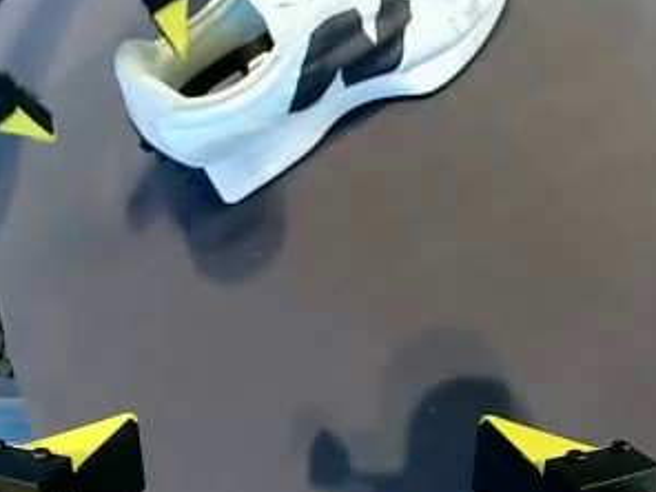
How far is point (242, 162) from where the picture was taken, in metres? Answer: 0.286 m.
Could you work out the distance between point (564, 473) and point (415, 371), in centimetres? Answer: 19.1 cm.
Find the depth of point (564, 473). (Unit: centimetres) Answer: 7.1 cm.
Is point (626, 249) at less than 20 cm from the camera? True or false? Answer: False.
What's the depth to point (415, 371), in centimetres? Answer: 26.0 cm.
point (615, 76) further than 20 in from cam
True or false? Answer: False.
